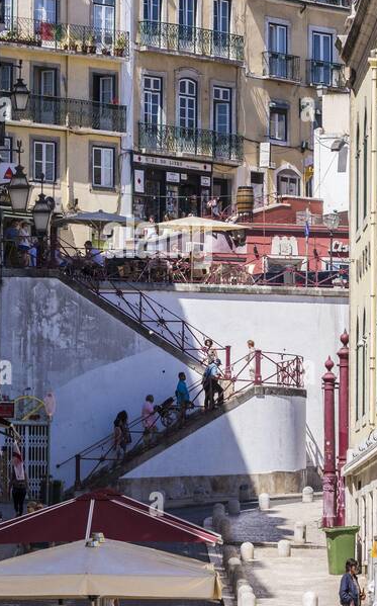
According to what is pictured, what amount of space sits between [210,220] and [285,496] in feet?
57.6

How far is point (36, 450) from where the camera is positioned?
5882 centimetres

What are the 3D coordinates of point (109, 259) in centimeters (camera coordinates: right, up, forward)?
(-209, 115, 6219)

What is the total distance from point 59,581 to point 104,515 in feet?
6.36

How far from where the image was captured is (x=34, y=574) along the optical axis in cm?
2390

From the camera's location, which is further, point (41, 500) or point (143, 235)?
point (143, 235)

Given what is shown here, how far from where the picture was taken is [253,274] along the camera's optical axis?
6184 centimetres

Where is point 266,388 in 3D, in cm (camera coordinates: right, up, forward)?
(182, -200, 5488)

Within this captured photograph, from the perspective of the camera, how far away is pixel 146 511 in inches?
1026

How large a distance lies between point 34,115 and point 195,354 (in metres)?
20.1

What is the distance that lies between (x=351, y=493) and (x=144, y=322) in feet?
46.2

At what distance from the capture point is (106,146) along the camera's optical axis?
79.4 m

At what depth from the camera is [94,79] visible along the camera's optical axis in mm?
79298

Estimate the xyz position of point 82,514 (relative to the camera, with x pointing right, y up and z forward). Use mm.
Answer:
(-1158, -2304, 25641)

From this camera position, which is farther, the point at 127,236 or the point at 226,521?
the point at 127,236

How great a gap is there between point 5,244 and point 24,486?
12615 mm

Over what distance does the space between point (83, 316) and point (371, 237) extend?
54.0ft

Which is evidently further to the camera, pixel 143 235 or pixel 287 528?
pixel 143 235

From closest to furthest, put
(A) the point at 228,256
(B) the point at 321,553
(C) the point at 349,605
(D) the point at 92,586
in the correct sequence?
1. (D) the point at 92,586
2. (C) the point at 349,605
3. (B) the point at 321,553
4. (A) the point at 228,256

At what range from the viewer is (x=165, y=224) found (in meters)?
69.2

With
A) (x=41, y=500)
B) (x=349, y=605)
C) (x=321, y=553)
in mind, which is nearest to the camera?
(x=349, y=605)

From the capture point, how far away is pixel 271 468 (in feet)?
179

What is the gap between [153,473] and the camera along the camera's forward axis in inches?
2103
